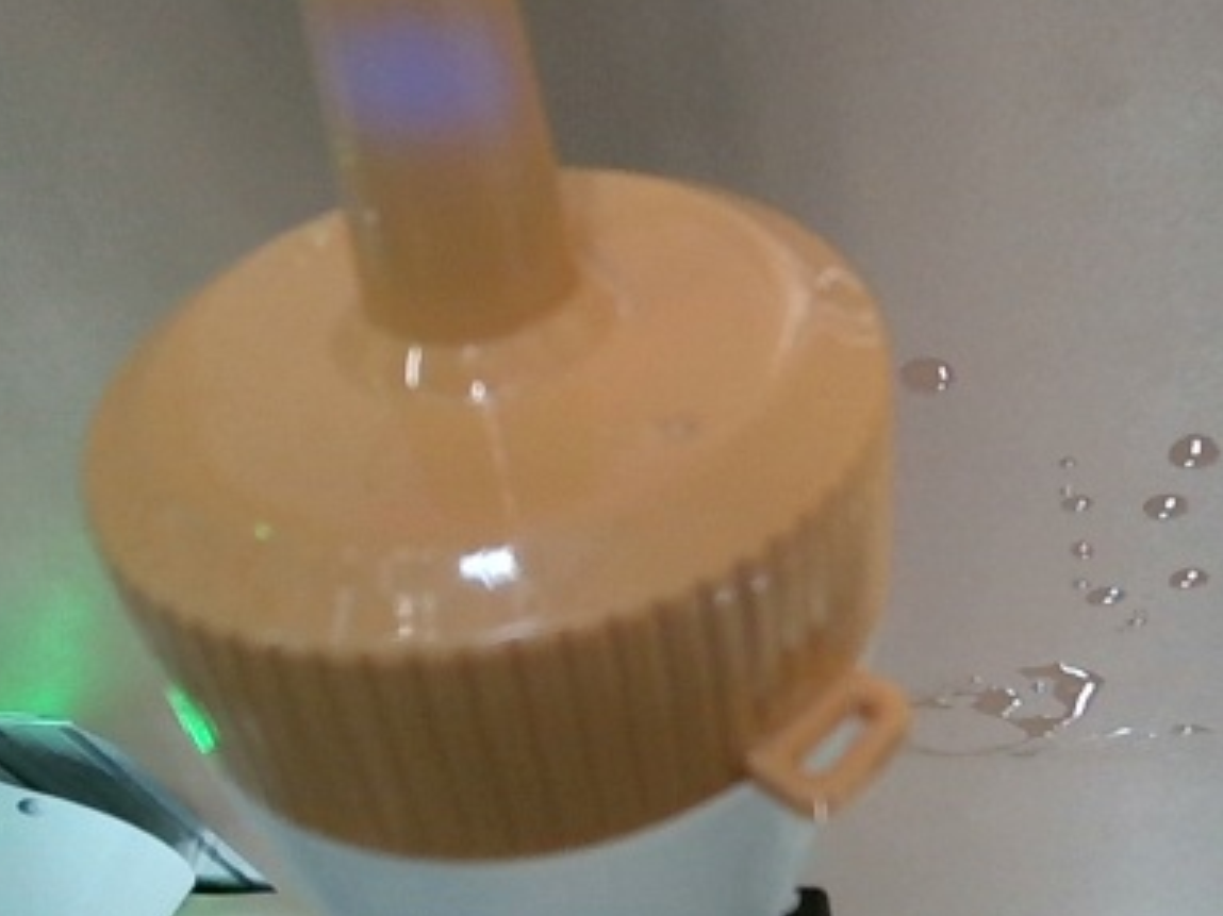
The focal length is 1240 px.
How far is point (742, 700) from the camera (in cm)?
7.8
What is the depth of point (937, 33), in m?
0.240
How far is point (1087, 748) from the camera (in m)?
0.455
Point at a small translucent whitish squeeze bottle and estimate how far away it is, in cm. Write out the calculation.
Position in the image: (483, 499)
Edge pixels: (91, 515), (886, 485)
Size in pixels = sqrt((886 - 91)^2 + (515 - 485)^2) = 796 px
True size: about 5.0 cm
Depth = focal length * true size / size in pixels = 1240 * 5.0 / 796 = 7.8 cm
